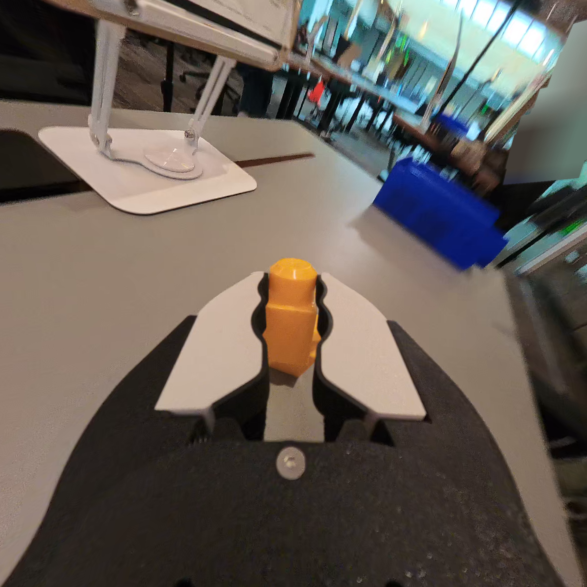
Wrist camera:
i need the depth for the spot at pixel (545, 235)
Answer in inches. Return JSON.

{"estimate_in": 60.1}

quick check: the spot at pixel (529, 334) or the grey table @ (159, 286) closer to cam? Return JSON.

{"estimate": "grey table @ (159, 286)"}

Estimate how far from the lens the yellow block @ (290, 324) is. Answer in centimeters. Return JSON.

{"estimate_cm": 13.7}

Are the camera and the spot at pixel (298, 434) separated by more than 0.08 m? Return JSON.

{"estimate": true}

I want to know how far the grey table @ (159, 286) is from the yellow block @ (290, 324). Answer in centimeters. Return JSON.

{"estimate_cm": 14.6}

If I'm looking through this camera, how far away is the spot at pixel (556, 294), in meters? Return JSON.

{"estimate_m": 3.078}

